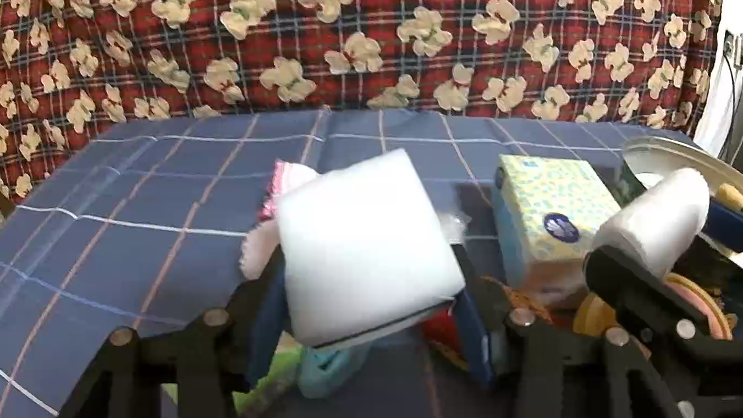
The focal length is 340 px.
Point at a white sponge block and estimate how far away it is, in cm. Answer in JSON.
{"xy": [366, 242], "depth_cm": 10.2}
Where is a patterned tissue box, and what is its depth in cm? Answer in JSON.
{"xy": [550, 215], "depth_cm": 19.2}
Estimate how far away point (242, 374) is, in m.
0.062
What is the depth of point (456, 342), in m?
0.147
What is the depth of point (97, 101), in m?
0.449
